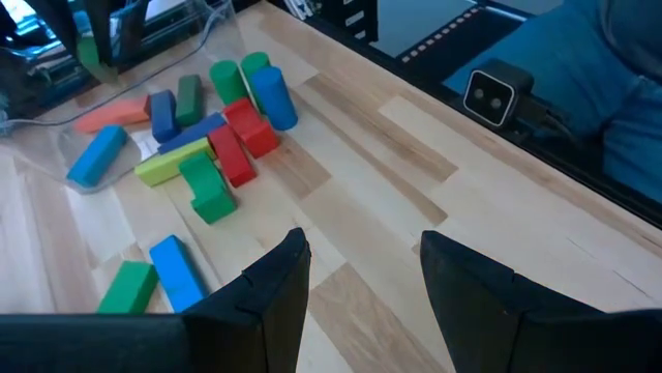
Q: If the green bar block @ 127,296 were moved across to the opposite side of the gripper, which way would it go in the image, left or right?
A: right
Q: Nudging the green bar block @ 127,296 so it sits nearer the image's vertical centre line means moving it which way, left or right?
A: right
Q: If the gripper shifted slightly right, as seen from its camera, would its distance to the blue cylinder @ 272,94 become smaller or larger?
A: larger
